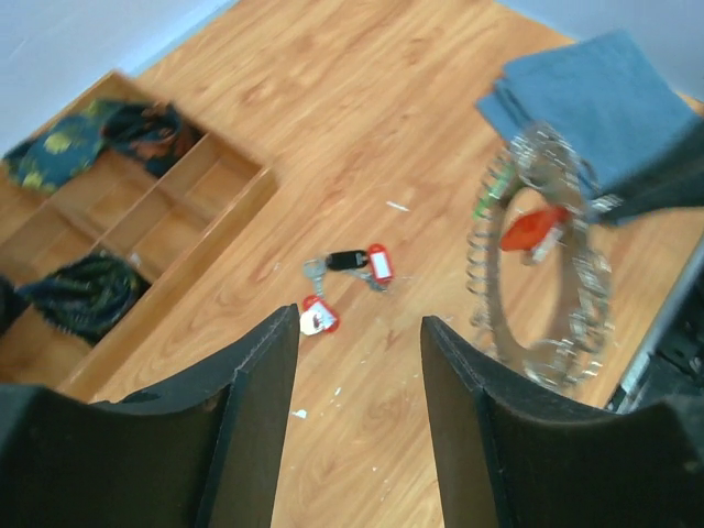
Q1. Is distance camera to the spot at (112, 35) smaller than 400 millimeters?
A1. No

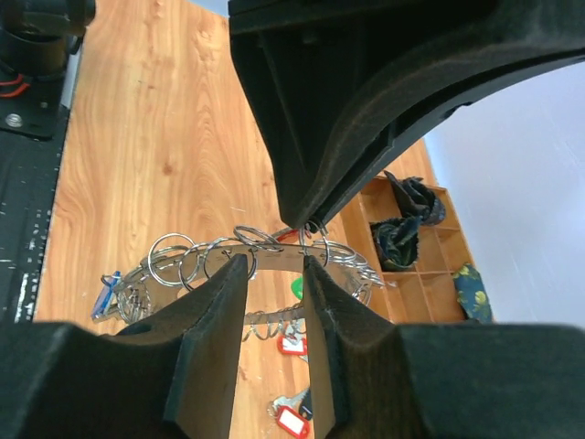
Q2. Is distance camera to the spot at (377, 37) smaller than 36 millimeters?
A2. No

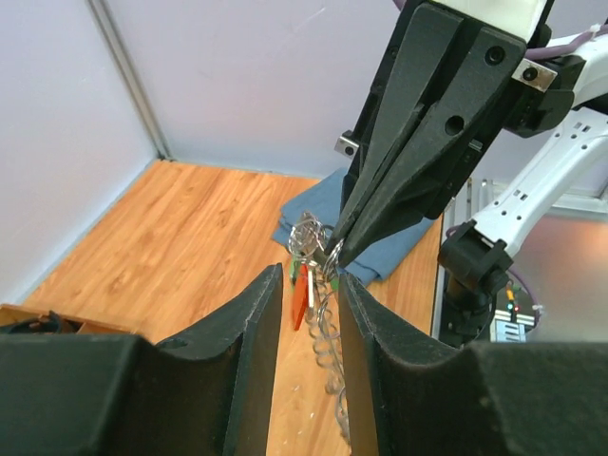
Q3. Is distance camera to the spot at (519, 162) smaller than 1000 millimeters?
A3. Yes

